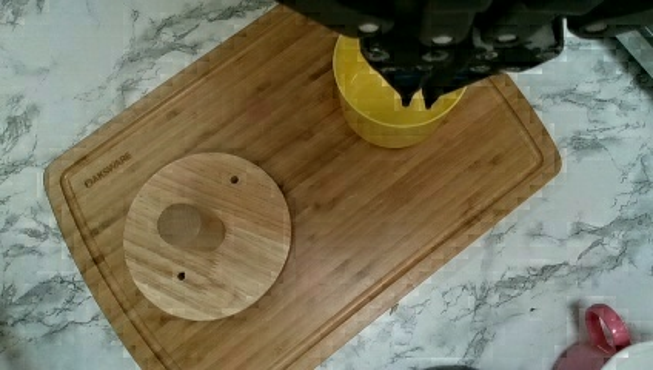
Can you tell how far the spot at pixel (498,184) is from the camera? Tell me briefly.
=> From the lens, the spot at pixel (498,184) is about 438 millimetres away.
Can you tell how far the wooden cutting board at (370,224) is from the camera? Tell me briefly.
=> From the lens, the wooden cutting board at (370,224) is about 430 millimetres away.
Can you tell how far the spot at pixel (110,96) is from the camera? Tell me briefly.
=> From the lens, the spot at pixel (110,96) is about 482 millimetres away.
Can you tell how far the spot at pixel (422,173) is from the camera? Tell me briefly.
=> From the lens, the spot at pixel (422,173) is about 440 millimetres away.
